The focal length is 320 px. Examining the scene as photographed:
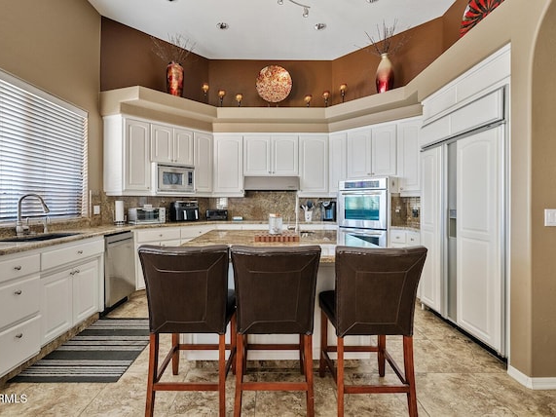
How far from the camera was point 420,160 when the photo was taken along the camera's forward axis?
388 cm

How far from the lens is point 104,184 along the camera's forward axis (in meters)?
4.14

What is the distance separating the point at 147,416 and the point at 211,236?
1313mm

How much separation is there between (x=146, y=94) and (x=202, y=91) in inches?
51.9

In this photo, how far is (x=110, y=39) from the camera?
13.8 feet

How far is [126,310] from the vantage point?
3515mm

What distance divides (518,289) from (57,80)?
4.55 metres

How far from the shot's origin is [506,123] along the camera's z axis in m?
2.27

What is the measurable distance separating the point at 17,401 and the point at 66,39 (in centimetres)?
349

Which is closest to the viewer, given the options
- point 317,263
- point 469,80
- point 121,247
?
point 317,263

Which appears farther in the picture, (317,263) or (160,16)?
(160,16)

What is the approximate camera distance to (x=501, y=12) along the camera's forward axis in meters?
2.28

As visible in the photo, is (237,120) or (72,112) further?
(237,120)

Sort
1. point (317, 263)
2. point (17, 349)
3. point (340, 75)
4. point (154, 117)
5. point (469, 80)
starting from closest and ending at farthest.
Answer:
point (317, 263) → point (17, 349) → point (469, 80) → point (154, 117) → point (340, 75)

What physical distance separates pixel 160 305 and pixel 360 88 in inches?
181

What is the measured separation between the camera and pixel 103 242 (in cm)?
321

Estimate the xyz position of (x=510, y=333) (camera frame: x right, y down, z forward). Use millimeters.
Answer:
(1608, 866, 2231)

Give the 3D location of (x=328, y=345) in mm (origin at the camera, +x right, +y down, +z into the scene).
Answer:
(356, 969, 2247)

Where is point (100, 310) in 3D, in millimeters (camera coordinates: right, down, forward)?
(-1840, 1054, 3222)

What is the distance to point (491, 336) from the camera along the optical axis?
2446mm

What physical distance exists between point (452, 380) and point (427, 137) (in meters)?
2.35

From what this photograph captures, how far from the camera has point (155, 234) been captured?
4.04 meters

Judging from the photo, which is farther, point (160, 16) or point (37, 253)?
point (160, 16)
